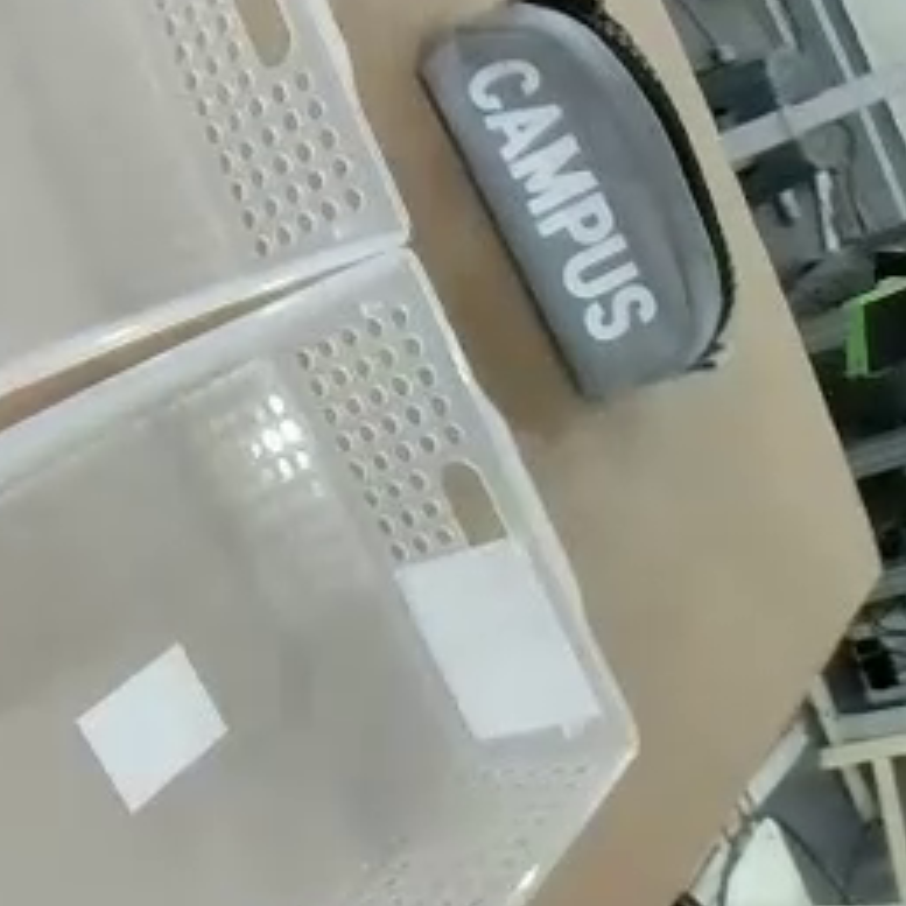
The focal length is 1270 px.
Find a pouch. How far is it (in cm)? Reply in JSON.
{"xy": [582, 201], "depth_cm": 61.6}
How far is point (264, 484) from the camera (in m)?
0.481
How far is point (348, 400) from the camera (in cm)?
47.1
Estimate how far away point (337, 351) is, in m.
0.463
